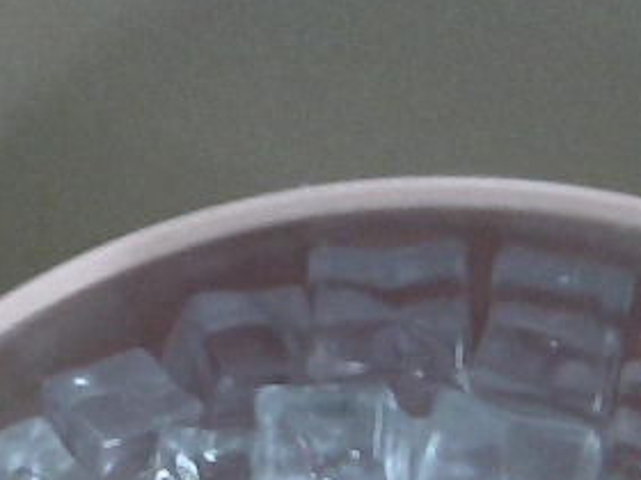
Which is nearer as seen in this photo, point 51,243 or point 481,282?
point 481,282

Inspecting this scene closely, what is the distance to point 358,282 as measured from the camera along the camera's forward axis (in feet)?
0.54

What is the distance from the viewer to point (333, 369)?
167 mm

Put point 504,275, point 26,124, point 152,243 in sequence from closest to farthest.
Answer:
point 152,243 → point 504,275 → point 26,124

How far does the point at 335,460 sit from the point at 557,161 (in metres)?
0.09

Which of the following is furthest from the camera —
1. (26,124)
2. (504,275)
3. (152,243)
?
(26,124)

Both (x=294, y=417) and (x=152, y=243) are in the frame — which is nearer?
(x=152, y=243)

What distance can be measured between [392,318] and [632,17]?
0.316ft

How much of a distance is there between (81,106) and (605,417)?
117 mm

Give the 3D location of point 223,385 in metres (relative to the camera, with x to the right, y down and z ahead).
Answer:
(-0.016, 0.024, 0.172)

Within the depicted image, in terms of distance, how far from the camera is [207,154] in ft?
0.72

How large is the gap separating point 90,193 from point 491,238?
0.09 metres

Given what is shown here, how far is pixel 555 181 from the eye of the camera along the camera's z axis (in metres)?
0.23

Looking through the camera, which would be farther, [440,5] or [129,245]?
[440,5]

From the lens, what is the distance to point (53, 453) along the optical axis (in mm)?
171

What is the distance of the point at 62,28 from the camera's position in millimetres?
215

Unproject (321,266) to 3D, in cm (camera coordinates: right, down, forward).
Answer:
(0.0, 0.4, 16.6)

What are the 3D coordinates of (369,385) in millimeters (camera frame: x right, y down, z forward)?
(7, 23, 166)

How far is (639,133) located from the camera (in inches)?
8.90

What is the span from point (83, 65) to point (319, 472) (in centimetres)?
10.1

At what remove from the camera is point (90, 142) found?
0.713 feet

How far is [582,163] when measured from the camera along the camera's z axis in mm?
226

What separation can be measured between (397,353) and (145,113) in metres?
0.08
